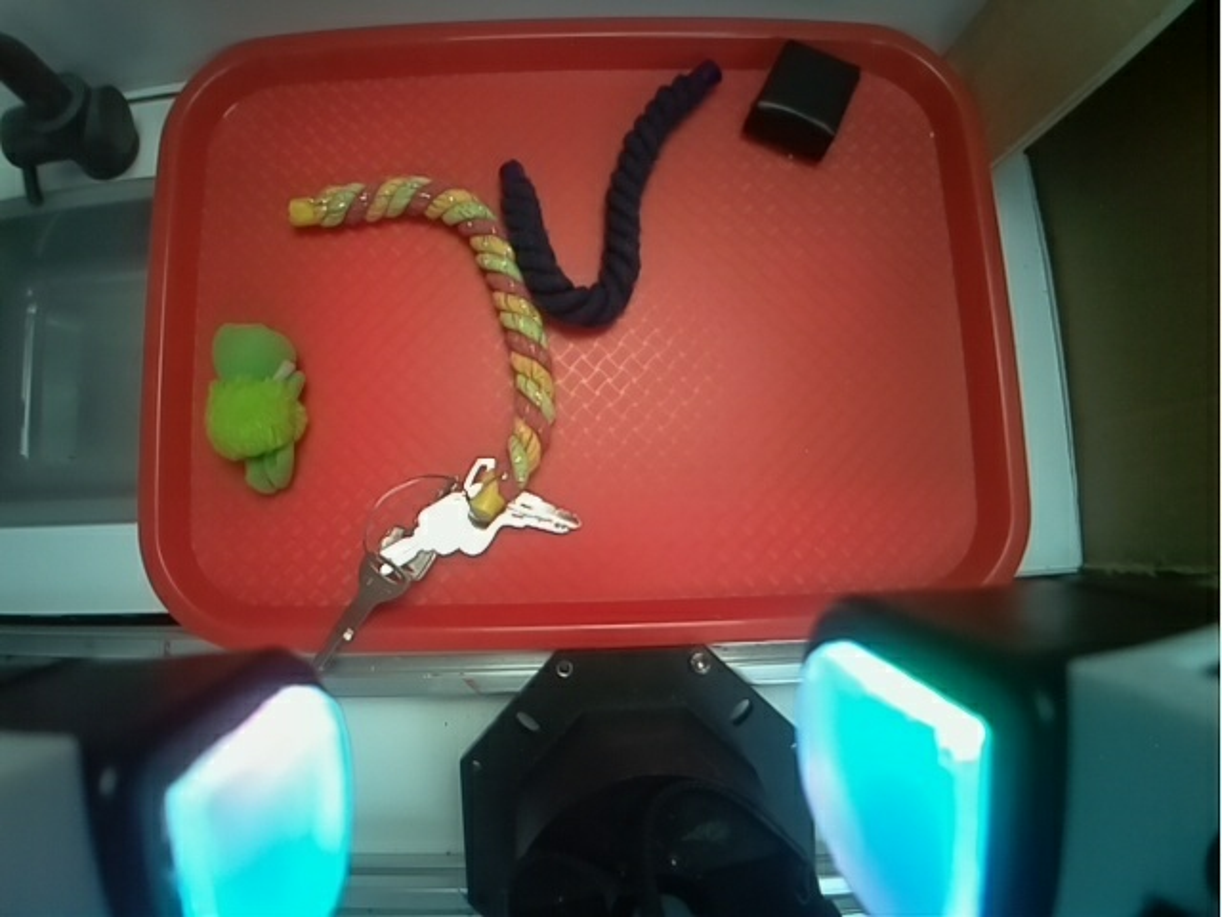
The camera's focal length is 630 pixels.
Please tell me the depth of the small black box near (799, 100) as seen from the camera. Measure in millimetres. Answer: 301
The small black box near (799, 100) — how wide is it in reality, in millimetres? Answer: 43
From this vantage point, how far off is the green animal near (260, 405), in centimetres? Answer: 28.7
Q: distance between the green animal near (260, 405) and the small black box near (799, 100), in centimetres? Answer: 29.9
